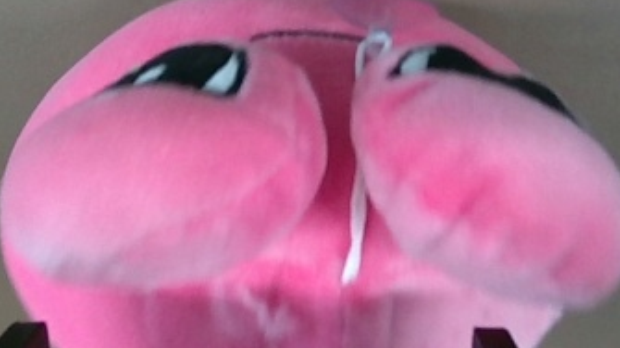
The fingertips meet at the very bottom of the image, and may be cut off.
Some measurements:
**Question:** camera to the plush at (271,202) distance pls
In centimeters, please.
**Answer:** 15.0 cm.

